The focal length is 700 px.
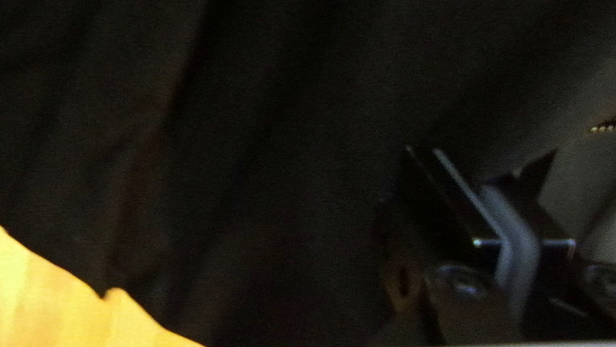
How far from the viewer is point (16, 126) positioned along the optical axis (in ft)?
1.092

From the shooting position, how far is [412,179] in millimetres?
157

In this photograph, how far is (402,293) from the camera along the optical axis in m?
0.142

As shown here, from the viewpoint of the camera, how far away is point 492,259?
0.129m

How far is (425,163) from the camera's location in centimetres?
15.2

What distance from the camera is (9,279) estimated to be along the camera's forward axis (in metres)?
0.382

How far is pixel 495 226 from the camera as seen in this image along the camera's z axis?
0.440ft

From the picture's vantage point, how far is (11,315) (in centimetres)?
38.6

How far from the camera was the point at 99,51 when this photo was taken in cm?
30.9
